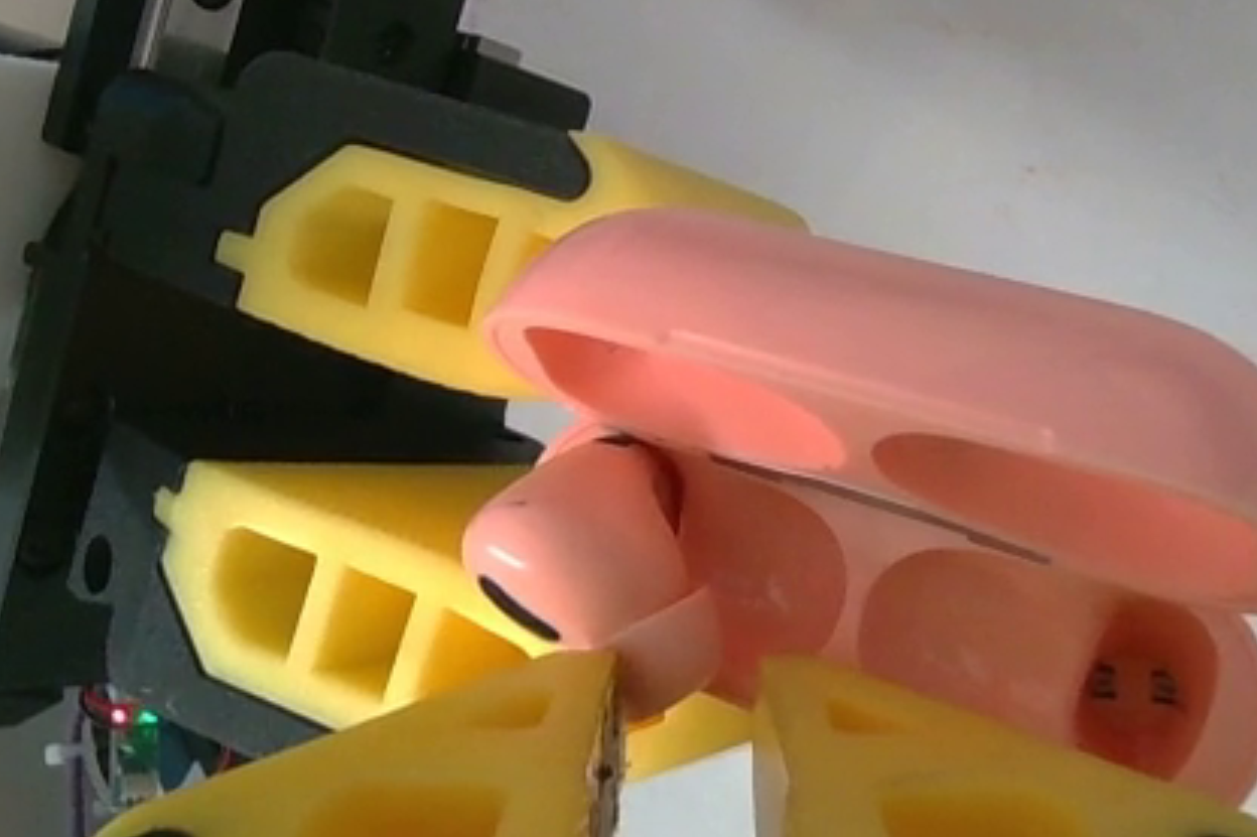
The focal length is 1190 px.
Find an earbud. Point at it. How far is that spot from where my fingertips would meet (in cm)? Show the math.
Where the fingertips would meet: pixel (687, 705), depth ~ 9.4 cm
Earbud: pixel (572, 551), depth ~ 9.0 cm
Ahead = object depth - fingertip depth = 9.0 - 9.4 = -0.4 cm
Right of the fingertips ~ -0.9 cm
Down from the fingertips ~ -1.3 cm
Straight-line distance = sqrt(ahead**2 + right**2 + down**2) = sqrt((-0.4)**2 + (-0.9)**2 + (-1.3)**2) = 1.6 cm
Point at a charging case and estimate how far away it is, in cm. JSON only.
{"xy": [1016, 500], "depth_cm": 8.2}
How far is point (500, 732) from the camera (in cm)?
7.5
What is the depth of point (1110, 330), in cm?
7.2
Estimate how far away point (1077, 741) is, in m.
0.094
